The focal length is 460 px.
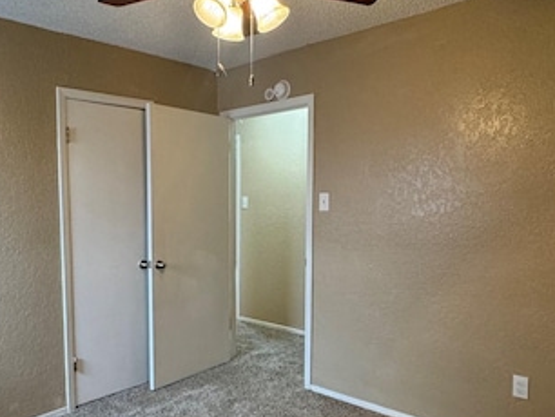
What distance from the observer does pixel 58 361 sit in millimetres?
2727

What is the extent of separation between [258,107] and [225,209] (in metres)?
0.83

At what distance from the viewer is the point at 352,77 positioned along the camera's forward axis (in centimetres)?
303

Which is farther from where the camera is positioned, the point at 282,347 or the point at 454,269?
the point at 282,347

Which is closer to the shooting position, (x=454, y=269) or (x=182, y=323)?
(x=454, y=269)

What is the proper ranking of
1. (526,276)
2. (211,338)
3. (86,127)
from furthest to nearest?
(211,338) > (86,127) > (526,276)

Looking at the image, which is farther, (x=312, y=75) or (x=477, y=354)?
(x=312, y=75)

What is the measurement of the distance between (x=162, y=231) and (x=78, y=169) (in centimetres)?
70

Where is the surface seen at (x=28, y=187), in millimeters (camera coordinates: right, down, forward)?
(-1488, -119, 2610)

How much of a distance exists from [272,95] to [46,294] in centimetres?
205

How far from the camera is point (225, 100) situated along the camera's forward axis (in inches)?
145

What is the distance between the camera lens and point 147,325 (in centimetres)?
324

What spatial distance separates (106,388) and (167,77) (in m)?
2.26

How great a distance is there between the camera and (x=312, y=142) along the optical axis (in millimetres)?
3224

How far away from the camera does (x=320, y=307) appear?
10.4 ft

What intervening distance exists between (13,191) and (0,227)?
221mm

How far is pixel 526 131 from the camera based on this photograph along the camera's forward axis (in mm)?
2450

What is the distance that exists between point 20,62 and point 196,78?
1315 mm

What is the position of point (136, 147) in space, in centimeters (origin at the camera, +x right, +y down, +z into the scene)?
(-101, -42, 319)

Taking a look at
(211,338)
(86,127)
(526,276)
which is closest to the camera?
(526,276)

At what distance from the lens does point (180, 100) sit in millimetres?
3467

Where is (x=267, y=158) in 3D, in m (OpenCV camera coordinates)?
(-0.13, -0.50, 4.81)

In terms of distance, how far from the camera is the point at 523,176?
2.46 meters
